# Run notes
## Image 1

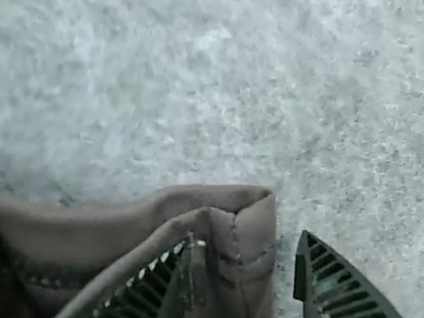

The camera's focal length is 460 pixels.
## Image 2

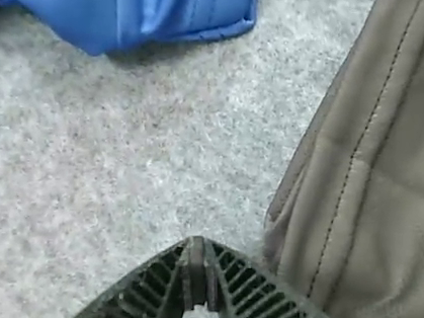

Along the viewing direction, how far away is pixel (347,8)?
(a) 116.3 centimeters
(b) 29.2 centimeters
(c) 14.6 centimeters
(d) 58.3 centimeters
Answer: c
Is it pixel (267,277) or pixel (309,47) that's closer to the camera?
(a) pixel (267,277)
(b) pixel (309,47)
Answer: a
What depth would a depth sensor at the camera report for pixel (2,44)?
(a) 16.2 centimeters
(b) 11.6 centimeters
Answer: a
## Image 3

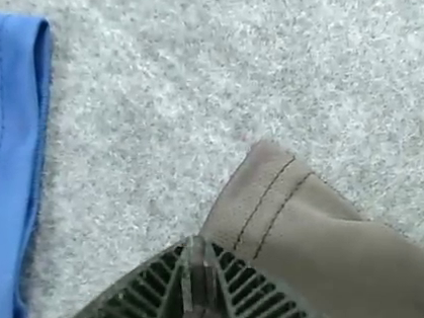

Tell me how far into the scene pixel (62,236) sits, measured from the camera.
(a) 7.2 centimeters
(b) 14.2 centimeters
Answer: b
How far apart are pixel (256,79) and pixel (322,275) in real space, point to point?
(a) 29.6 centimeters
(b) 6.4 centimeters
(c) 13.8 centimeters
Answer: b
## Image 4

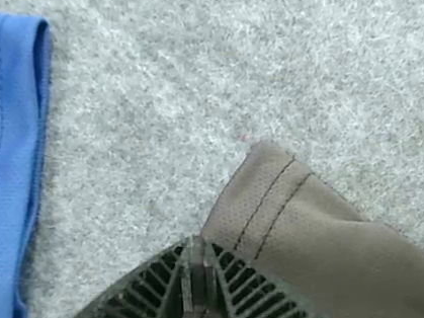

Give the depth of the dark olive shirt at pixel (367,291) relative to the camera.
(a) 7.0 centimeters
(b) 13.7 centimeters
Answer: b
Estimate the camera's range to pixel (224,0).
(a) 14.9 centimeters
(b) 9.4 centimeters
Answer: a
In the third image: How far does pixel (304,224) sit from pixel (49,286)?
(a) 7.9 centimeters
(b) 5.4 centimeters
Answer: a
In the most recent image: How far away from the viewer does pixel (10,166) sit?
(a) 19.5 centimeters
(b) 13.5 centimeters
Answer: b
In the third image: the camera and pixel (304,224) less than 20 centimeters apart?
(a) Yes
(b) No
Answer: a
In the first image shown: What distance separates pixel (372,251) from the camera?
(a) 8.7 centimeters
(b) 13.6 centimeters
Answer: b
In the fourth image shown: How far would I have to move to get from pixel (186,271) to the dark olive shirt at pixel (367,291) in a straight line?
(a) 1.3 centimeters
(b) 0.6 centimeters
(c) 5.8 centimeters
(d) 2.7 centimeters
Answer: c
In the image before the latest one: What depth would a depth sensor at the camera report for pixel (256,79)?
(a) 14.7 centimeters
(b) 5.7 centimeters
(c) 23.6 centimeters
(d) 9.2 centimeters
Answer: a
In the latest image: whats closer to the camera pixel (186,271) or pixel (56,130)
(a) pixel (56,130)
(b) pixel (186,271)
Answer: b
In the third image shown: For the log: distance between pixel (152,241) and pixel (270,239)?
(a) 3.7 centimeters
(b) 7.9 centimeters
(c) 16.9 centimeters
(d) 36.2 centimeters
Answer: a
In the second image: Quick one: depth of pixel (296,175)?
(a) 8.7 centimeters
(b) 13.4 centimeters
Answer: b
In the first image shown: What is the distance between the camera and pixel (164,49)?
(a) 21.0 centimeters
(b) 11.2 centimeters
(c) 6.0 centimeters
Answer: b
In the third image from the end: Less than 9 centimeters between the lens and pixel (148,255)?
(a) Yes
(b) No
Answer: b
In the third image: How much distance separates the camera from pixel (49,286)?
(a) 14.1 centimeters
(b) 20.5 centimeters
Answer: a
